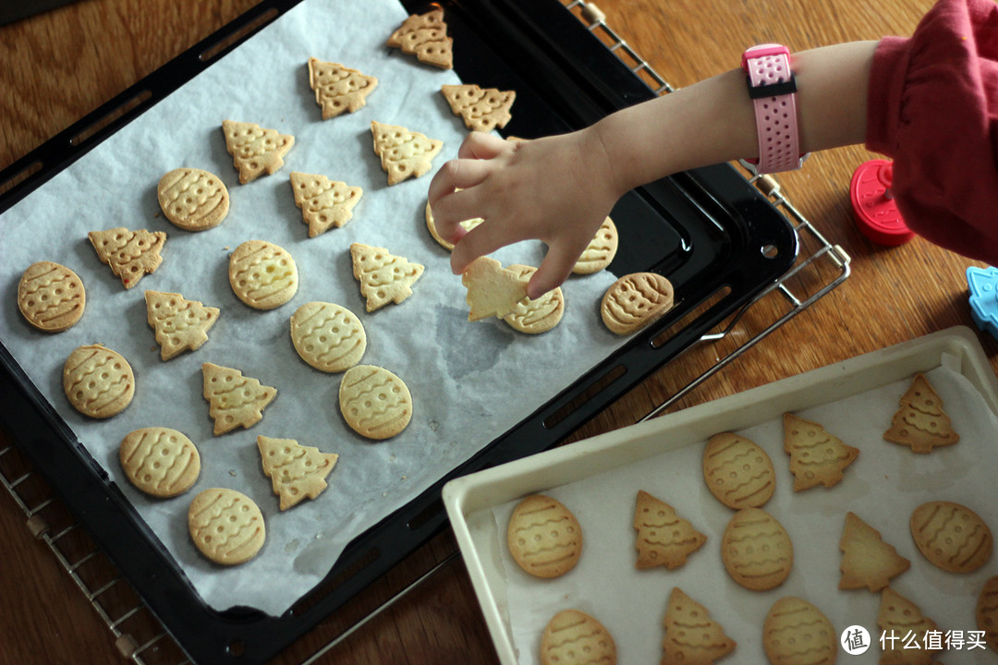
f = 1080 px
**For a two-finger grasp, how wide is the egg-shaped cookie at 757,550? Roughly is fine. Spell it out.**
forty-five millimetres

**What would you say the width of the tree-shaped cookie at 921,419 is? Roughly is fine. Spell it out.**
forty-four millimetres

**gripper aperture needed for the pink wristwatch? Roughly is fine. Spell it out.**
twenty-one millimetres

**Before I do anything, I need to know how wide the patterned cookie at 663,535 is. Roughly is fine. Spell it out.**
forty-seven millimetres

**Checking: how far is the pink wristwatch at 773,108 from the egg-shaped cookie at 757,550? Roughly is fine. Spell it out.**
two hundred thirty-eight millimetres

